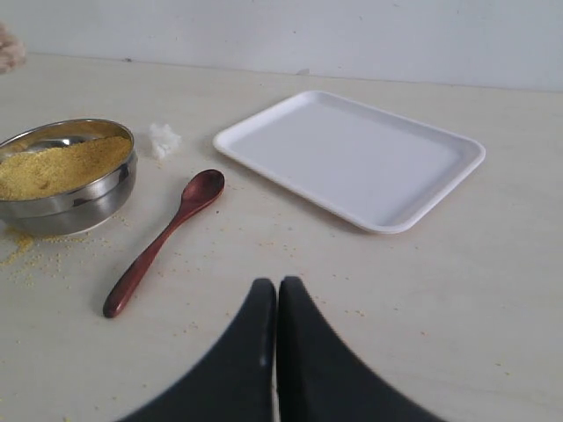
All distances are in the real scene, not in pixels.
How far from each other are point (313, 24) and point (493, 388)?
52.2 cm

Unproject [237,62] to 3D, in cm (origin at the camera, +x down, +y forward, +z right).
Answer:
(-21.2, 71.1, -6.8)

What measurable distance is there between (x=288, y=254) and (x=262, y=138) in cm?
20.0

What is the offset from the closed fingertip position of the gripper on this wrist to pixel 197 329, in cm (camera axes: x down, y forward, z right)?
(6.7, 19.5, -5.9)

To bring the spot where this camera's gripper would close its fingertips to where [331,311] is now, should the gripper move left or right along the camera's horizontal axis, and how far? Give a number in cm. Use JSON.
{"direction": "right", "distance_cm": 3.9}

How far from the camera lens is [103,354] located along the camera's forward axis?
30.3 centimetres

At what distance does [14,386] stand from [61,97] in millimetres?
492

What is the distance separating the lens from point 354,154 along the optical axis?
0.488m

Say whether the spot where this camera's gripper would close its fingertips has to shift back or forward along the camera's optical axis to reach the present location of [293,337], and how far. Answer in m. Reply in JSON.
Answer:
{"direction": "back", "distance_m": 0.034}

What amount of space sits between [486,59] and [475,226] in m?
0.307

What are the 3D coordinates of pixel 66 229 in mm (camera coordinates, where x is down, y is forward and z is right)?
(32, 376, -184)

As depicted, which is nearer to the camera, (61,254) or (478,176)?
(61,254)

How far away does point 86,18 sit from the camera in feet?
2.472

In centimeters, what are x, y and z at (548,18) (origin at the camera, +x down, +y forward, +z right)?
(-21.2, 53.4, 32.9)

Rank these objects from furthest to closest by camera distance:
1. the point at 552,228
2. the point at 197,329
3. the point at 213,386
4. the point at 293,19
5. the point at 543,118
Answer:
the point at 293,19
the point at 543,118
the point at 552,228
the point at 197,329
the point at 213,386

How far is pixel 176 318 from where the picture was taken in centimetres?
32.4

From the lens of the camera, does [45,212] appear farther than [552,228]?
No

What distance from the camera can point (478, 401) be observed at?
263 mm

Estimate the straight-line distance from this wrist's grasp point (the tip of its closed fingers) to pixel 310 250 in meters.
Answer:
0.255

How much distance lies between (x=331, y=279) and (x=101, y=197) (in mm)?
206

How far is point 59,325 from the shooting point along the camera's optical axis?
1.066 feet

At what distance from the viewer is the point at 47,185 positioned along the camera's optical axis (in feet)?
1.298

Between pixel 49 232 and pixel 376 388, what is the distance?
1.219 ft

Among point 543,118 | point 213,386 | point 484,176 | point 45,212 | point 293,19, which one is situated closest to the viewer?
point 213,386

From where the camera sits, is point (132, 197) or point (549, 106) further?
point (549, 106)

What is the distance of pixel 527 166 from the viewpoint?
1.488 ft

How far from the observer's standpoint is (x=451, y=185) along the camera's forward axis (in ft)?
1.379
